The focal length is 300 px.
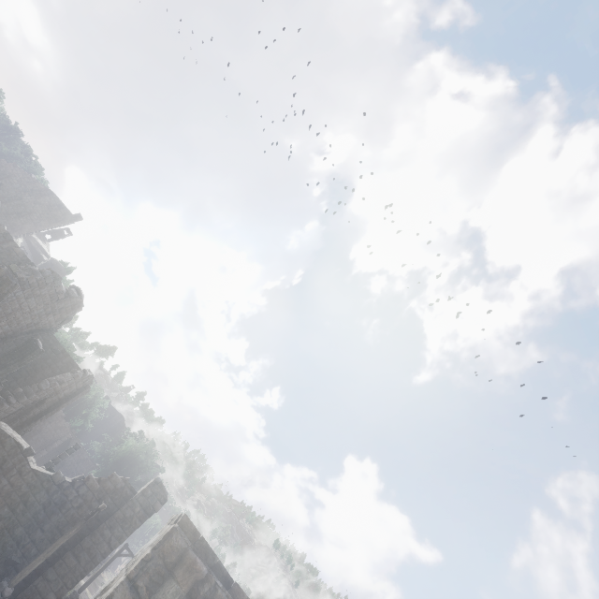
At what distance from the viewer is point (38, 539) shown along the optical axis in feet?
44.0

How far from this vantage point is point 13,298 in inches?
455

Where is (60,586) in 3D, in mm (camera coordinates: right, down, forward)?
(-10317, 12377, 12922)

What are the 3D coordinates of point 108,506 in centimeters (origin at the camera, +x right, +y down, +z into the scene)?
(-958, 1037, 1498)

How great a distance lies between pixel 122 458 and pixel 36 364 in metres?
21.7

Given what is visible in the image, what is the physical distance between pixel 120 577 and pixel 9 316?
35.6ft

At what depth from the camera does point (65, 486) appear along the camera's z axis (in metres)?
14.6

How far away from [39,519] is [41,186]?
55490 millimetres

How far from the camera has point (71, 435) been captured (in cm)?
3791

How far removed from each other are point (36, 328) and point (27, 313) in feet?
5.40

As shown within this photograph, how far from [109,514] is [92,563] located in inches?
72.7

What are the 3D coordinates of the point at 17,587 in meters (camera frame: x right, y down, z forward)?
(-11.81, 12.04, 12.53)

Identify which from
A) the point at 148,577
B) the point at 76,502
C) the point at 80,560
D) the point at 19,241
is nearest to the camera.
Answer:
the point at 148,577

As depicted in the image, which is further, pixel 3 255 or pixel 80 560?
pixel 3 255

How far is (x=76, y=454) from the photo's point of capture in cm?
3725

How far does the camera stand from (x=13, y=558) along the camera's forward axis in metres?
12.7

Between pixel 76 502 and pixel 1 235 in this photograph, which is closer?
pixel 76 502

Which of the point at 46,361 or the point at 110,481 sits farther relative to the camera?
the point at 46,361

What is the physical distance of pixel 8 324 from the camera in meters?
12.5

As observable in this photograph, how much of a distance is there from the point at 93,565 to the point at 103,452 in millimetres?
34521

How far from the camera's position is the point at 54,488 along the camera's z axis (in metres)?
14.4

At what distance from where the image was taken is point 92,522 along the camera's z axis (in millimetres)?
14461

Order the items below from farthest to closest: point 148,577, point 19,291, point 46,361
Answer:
point 46,361 → point 19,291 → point 148,577
